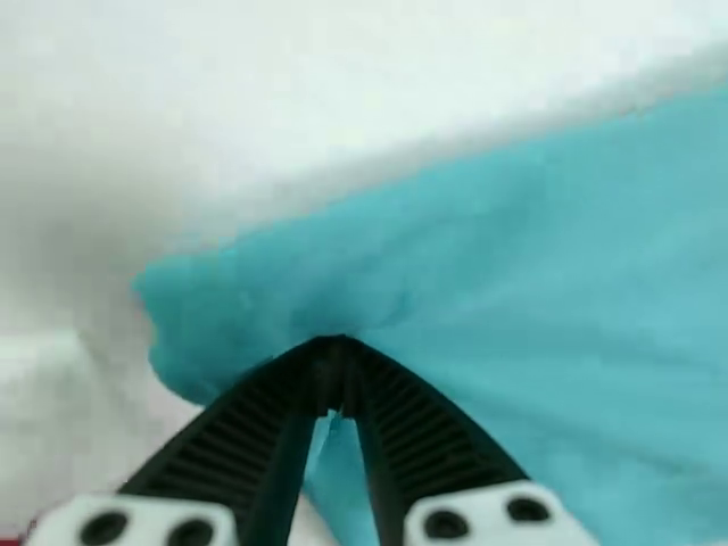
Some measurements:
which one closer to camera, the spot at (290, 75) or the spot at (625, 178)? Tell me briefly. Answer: I'd say the spot at (290, 75).
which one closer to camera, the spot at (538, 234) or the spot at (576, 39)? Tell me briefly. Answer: I'd say the spot at (576, 39).
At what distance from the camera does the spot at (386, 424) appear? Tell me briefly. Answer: Depth: 9.5 centimeters.
